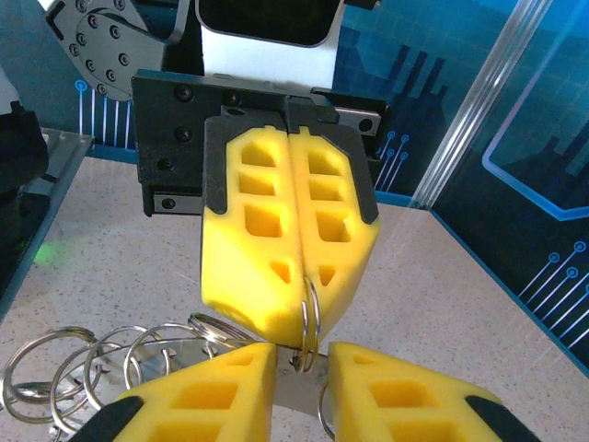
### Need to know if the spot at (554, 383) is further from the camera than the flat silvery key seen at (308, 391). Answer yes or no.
Yes.

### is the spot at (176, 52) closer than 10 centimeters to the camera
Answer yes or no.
No.

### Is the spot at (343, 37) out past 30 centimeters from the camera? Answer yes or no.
Yes.

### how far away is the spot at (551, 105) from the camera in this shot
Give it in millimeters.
644 millimeters.

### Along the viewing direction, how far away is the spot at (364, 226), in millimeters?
103 millimeters.

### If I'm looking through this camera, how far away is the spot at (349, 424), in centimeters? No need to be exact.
6 centimeters.

